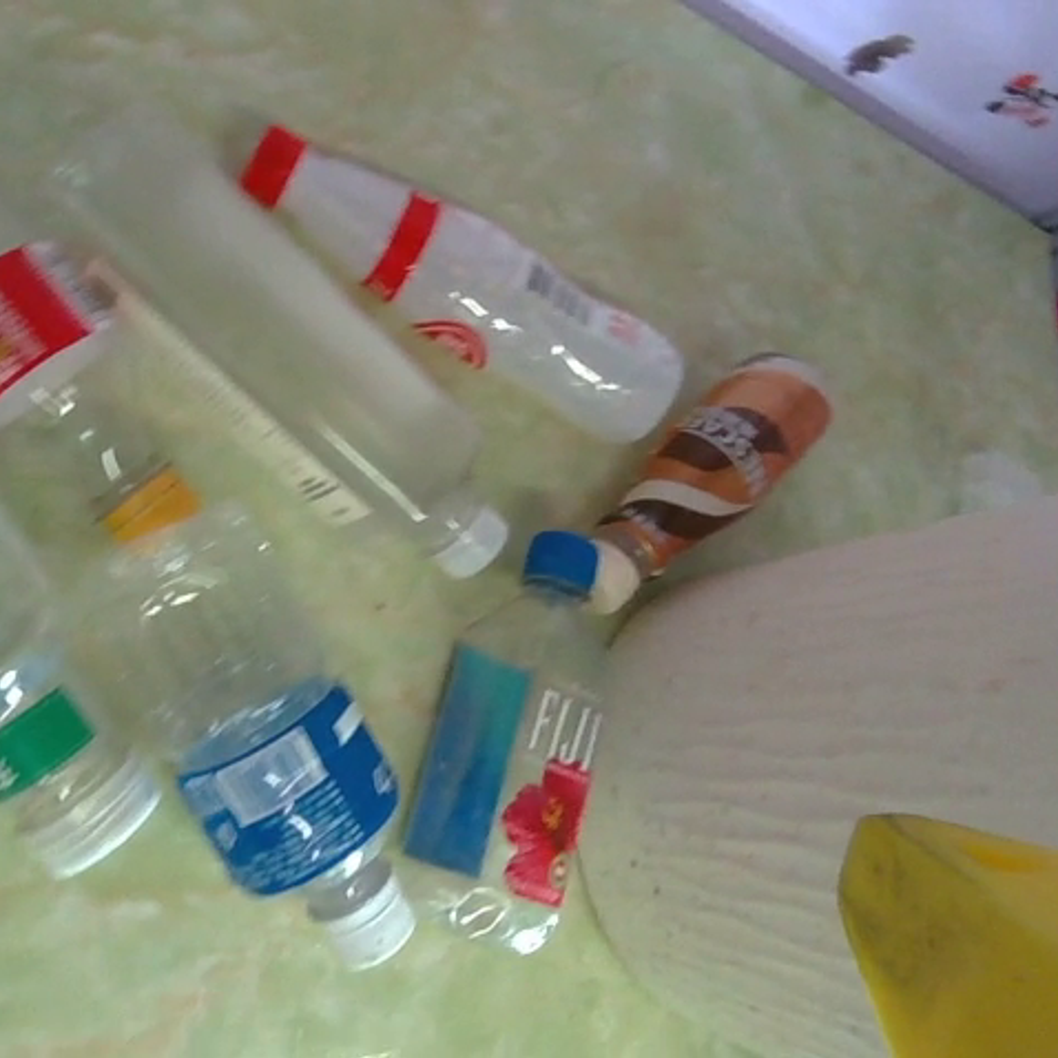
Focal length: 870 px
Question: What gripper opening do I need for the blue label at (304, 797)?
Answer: 59 mm

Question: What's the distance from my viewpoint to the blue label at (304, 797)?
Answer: 265 mm

